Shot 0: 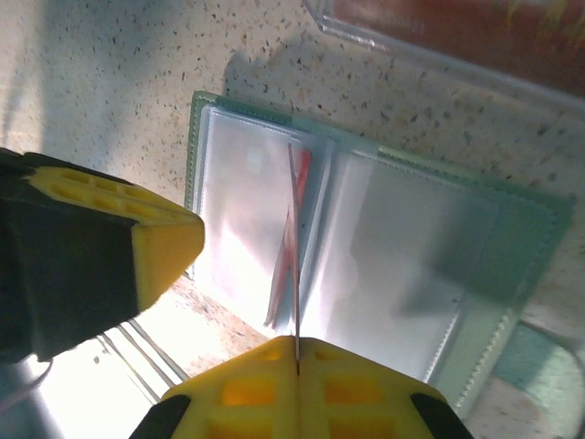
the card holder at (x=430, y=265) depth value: 118 mm
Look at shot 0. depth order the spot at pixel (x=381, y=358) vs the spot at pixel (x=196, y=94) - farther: the spot at pixel (x=196, y=94)
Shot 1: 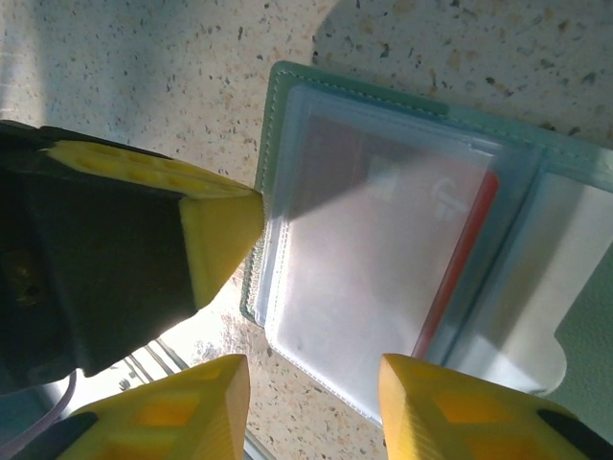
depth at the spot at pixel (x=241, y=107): 143 mm
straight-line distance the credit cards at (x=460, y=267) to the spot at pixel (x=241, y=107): 98 mm
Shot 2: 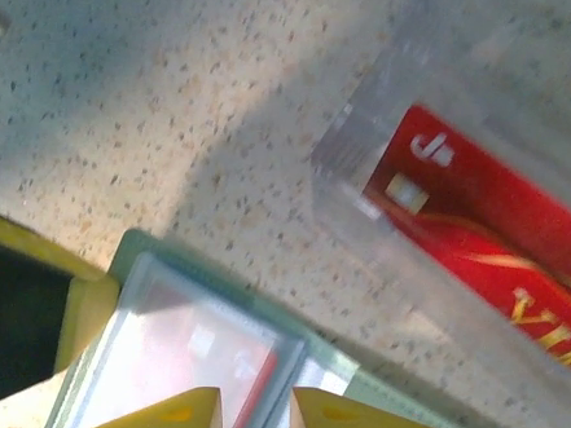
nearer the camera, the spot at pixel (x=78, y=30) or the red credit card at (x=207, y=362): the red credit card at (x=207, y=362)
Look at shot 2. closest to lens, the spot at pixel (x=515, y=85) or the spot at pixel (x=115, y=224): the spot at pixel (x=515, y=85)
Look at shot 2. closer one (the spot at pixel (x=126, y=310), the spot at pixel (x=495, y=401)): the spot at pixel (x=495, y=401)
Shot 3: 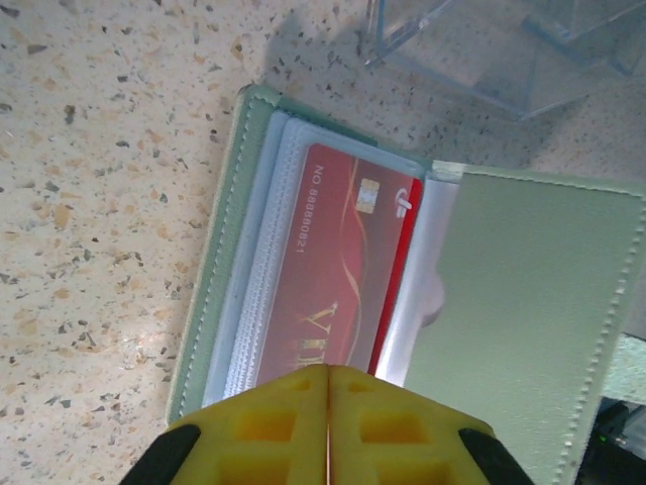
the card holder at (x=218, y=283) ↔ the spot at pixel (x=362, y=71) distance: 88 mm
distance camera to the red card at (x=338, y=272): 133 mm
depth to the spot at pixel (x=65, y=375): 104 mm
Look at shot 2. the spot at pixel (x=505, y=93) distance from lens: 160 mm
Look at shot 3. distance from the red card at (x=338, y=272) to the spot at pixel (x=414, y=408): 66 mm
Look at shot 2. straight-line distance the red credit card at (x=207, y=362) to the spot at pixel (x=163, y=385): 21 mm
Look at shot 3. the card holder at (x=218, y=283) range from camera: 115 mm
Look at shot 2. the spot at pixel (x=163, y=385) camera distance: 182 mm
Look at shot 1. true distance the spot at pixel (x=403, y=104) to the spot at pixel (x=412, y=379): 71 mm
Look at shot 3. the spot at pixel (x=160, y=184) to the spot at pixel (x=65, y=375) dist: 57 mm
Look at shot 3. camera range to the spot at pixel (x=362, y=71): 138 mm
